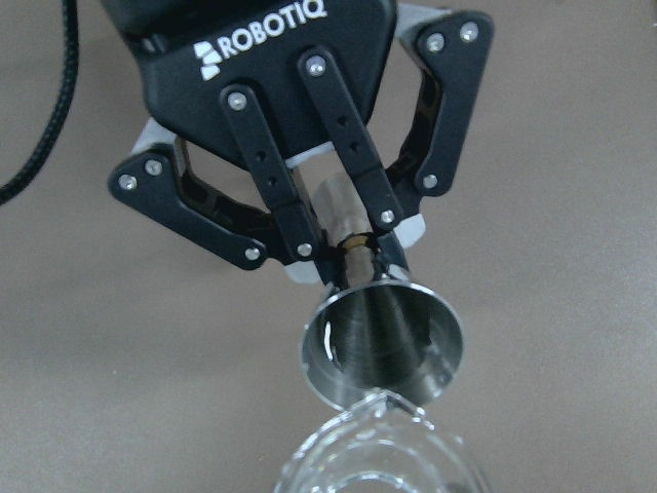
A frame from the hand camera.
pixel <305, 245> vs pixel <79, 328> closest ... Pixel <305, 245>.
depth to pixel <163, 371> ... 11.9 in.
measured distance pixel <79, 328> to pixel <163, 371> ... 2.4 in.
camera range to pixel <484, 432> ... 11.6 in.
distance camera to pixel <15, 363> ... 12.0 in.
